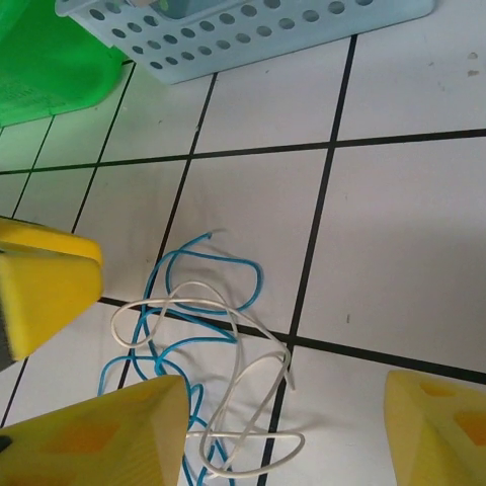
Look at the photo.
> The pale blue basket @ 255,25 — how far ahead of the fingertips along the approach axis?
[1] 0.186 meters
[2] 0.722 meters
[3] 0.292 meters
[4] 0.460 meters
1
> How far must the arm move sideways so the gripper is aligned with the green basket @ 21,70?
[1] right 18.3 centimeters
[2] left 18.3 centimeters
2
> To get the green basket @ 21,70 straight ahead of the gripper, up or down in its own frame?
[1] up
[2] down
1
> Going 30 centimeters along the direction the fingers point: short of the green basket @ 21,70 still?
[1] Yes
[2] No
2
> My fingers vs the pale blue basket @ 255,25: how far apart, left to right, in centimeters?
left 1.4 centimeters
